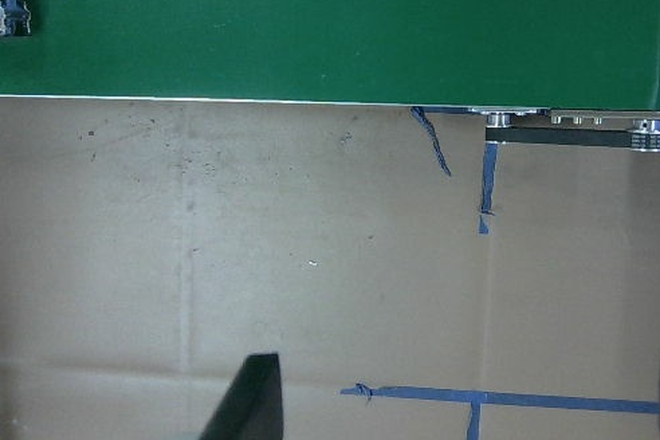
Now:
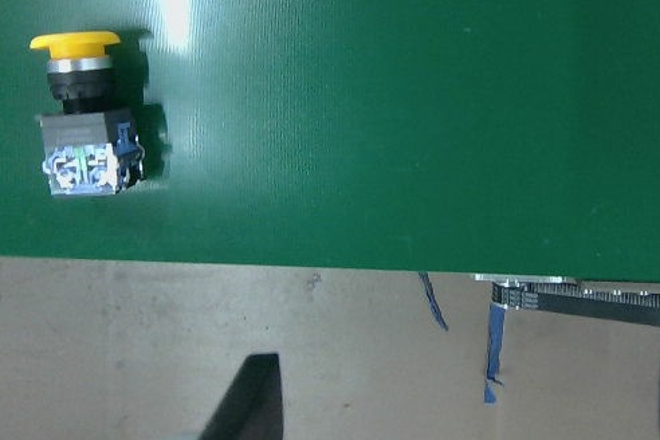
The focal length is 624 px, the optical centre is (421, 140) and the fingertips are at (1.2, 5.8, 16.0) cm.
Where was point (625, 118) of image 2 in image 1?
out of view
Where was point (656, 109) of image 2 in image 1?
out of view
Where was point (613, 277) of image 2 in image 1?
[575, 106]
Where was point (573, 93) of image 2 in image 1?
out of view
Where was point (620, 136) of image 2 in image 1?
out of view
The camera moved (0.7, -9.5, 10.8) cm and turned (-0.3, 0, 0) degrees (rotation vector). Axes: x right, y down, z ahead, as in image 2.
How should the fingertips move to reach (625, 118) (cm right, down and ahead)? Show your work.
In image 1: out of view, so can't triangulate
Estimated depth: about 31.2 cm
Right of the camera = (x - centre x) * depth / focal length = (625 - 421) * 31.2 / 624 = 10.2 cm
Down from the camera = (y - centre y) * depth / focal length = (118 - 140) * 31.2 / 624 = -1.1 cm
Offset = (right, down, depth) - fingertips = (10.2, -1.1, 31.2) - (1.2, 5.8, 16.0) = (9.0, -6.9, 15.2) cm
Between the fingers? no
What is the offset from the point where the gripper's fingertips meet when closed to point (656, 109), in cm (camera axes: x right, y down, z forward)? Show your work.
In image 1: out of view, so can't triangulate
Estimated depth: about 31.1 cm
Right of the camera = (x - centre x) * depth / focal length = (656 - 421) * 31.1 / 624 = 11.7 cm
Down from the camera = (y - centre y) * depth / focal length = (109 - 140) * 31.1 / 624 = -1.5 cm
Offset = (right, down, depth) - fingertips = (11.7, -1.5, 31.1) - (1.2, 5.8, 16.0) = (10.5, -7.3, 15.1) cm
Between the fingers? no
